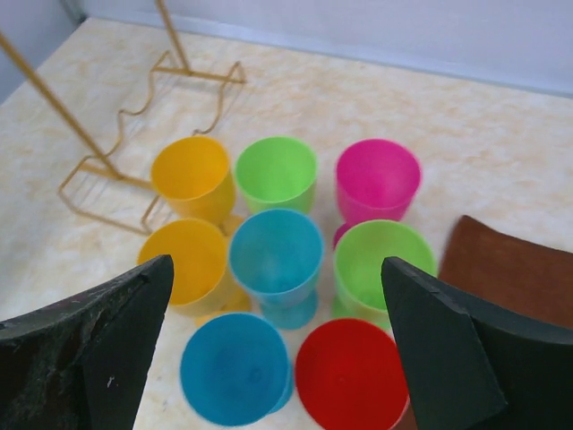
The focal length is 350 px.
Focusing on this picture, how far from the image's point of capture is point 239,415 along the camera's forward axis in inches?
10.65

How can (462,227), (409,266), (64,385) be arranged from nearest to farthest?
(64,385) < (409,266) < (462,227)

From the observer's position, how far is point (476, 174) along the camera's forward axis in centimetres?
52.1

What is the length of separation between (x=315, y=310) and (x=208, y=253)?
0.161 meters

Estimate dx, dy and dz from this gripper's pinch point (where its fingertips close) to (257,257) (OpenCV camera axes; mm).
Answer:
(-26, 20, 210)

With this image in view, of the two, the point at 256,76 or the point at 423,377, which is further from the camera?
the point at 256,76

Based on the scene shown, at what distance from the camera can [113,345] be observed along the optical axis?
0.324ft

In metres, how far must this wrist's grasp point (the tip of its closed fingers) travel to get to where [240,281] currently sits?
0.157

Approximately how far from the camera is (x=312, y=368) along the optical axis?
0.272 m

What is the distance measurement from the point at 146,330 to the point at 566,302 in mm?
479

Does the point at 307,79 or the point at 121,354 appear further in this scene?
the point at 307,79

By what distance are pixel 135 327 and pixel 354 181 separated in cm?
30.7

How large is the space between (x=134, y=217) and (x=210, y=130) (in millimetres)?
193

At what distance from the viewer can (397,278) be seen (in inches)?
5.22

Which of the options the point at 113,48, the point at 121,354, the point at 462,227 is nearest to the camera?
the point at 121,354

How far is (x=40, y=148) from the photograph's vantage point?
61.4cm

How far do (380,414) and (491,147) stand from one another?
46.3 cm

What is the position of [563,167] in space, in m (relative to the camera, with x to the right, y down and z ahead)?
(0.413, -0.074, 0.516)

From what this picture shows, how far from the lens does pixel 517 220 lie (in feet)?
1.575

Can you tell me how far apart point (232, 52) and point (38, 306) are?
0.560 metres

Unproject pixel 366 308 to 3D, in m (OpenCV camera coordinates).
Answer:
(0.064, 0.072, 0.280)

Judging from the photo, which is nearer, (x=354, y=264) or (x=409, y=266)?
(x=409, y=266)

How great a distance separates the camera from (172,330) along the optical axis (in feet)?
1.451

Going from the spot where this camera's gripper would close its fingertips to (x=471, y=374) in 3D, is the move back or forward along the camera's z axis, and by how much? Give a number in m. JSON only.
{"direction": "back", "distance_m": 0.066}

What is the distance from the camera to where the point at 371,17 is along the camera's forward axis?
621 mm

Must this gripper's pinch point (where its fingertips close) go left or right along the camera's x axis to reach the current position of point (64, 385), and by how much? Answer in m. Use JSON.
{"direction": "left", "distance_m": 0.045}

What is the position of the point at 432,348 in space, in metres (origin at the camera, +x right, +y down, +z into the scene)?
(0.043, 0.039, 0.103)
